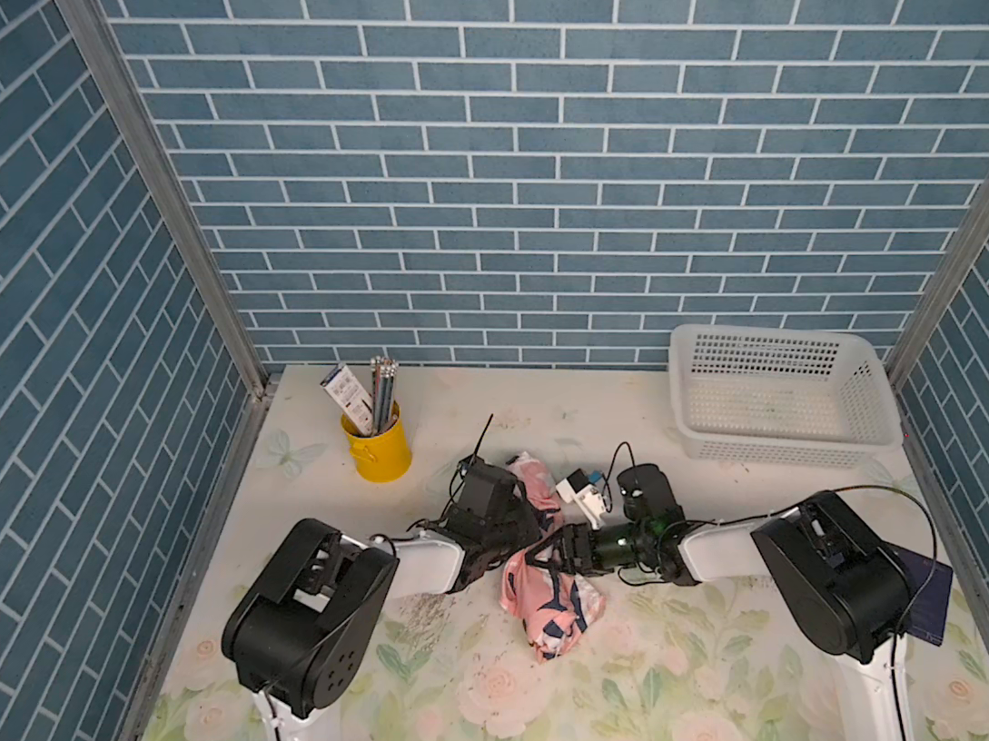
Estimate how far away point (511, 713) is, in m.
0.856
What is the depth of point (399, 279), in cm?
110.0
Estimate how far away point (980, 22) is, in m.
0.817
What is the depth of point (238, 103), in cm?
88.4
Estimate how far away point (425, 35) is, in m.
0.822
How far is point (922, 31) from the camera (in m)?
0.825
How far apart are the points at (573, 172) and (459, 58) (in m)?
0.213
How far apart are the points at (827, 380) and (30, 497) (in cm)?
118.5
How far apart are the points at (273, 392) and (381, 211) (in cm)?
42.0
